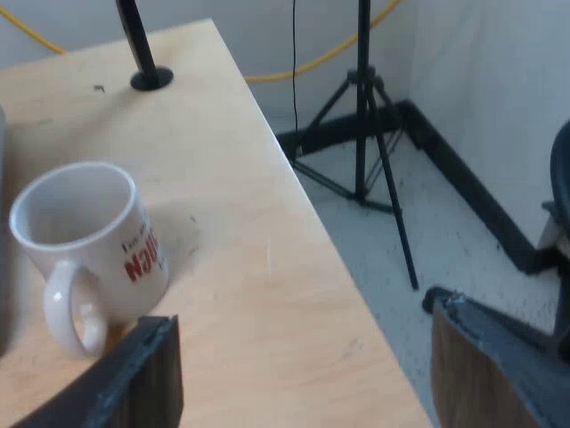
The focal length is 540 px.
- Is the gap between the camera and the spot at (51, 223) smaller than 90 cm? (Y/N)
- Y.
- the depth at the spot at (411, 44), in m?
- Roughly 1.497 m.
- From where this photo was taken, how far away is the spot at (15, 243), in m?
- Around 0.475 m.
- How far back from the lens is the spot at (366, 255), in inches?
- Around 55.0 in.
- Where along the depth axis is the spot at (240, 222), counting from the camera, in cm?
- It's about 47.3 cm away.
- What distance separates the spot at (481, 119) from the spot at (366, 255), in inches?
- It's about 16.9 in.
